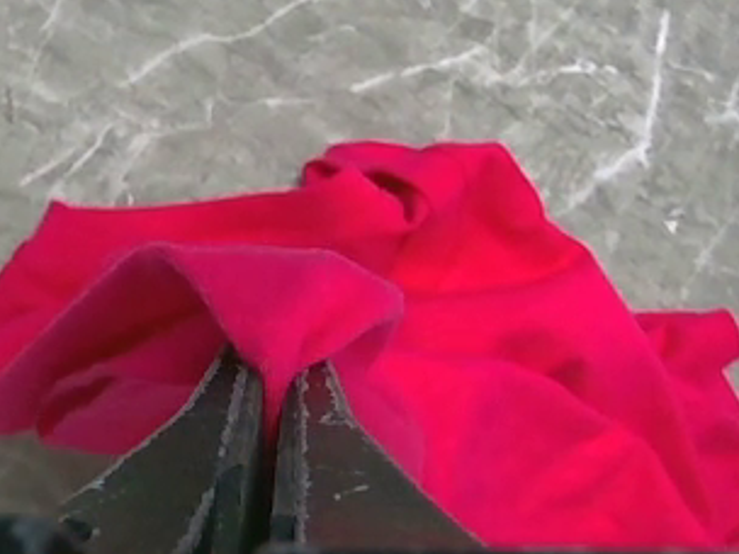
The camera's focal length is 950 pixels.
the cloth at pixel (521, 363) depth:
39cm
